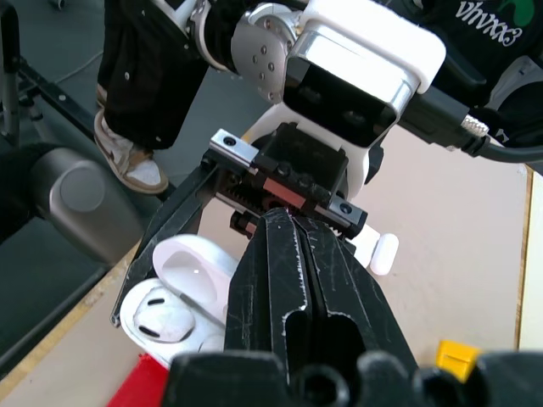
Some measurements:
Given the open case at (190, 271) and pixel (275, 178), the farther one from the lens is pixel (275, 178).
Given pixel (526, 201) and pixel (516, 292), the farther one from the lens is pixel (526, 201).
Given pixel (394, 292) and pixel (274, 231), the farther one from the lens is pixel (394, 292).
